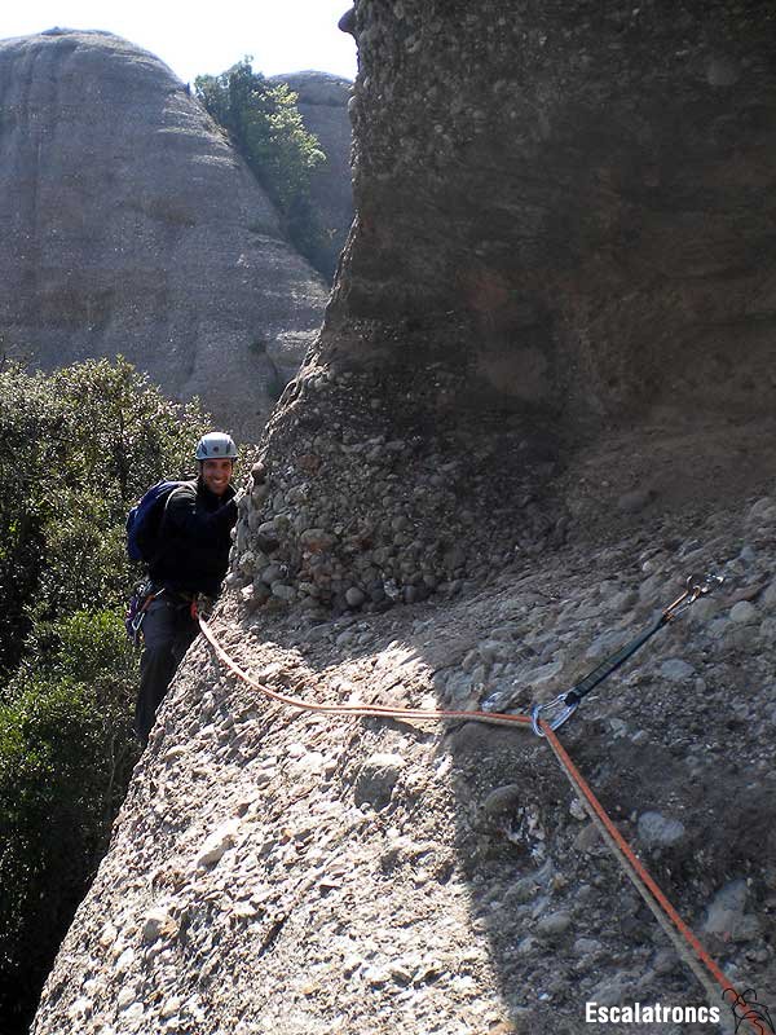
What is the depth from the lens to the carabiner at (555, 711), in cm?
389.8
